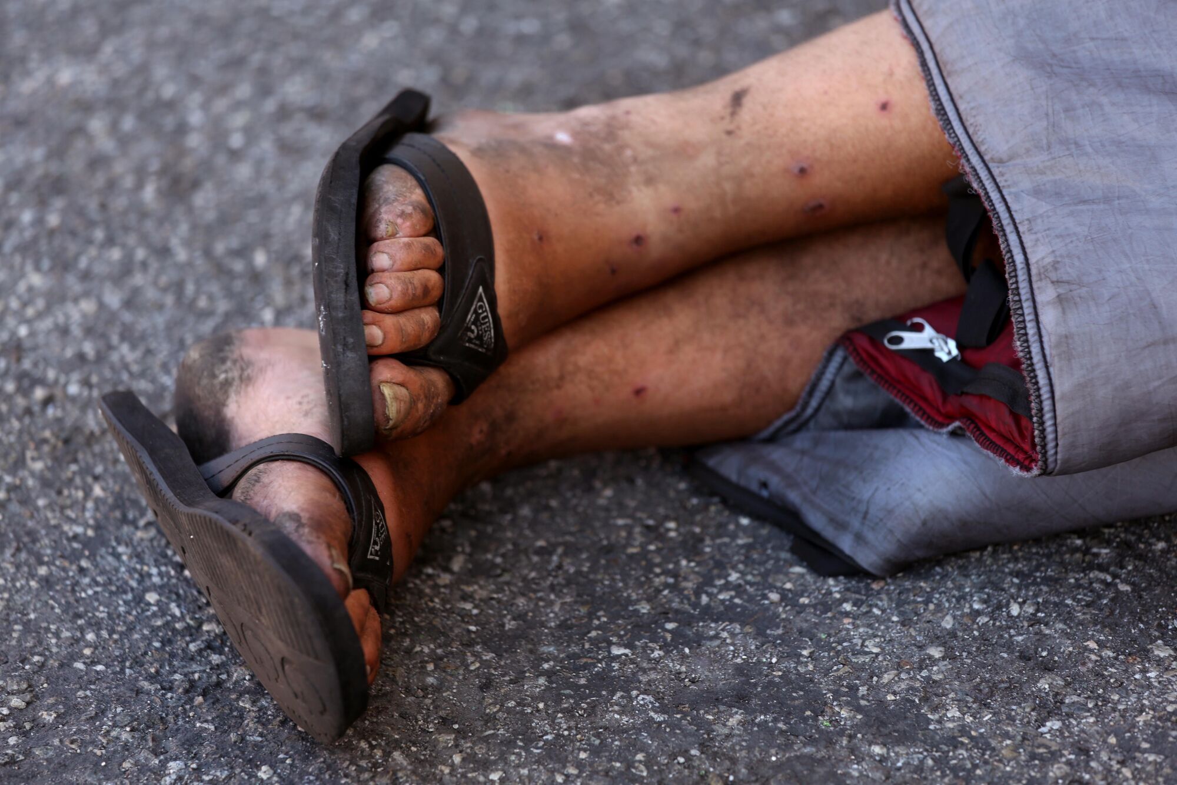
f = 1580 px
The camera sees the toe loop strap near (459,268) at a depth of 63.5 cm.
